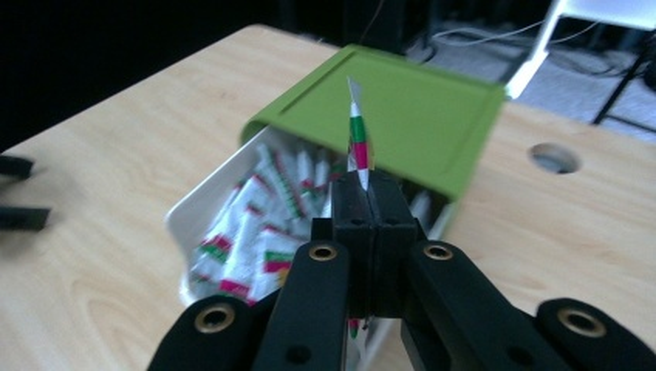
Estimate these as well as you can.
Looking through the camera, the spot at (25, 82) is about 74.4 centimeters away.
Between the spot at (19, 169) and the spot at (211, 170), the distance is 21.1 centimeters.
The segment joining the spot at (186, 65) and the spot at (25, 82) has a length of 49.1 centimeters.
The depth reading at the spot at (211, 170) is 37.5 centimeters.
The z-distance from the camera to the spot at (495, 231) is 30.8 centimeters.
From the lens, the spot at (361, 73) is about 26.6 centimeters away.
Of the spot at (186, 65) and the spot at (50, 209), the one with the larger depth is the spot at (186, 65).
